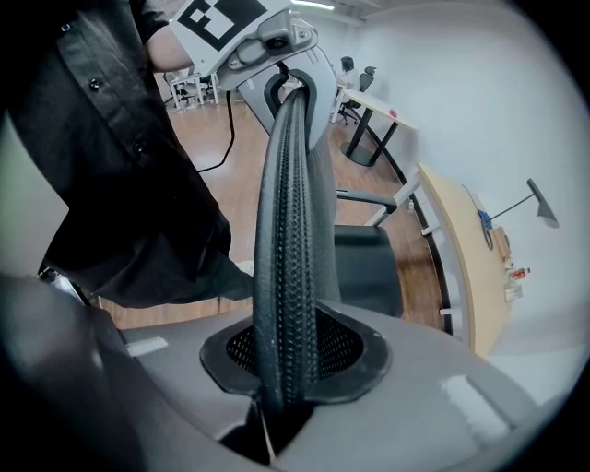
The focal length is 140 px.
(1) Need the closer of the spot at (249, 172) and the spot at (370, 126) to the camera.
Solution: The spot at (249, 172).
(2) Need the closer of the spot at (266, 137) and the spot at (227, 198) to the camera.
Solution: The spot at (227, 198).
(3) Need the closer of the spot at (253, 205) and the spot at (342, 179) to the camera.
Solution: The spot at (253, 205).
